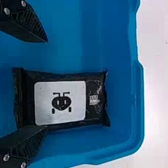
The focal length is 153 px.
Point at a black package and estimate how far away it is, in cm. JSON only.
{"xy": [59, 121], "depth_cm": 20.0}
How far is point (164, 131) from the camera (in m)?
0.330
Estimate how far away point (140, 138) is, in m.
0.201
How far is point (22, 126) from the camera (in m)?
0.185
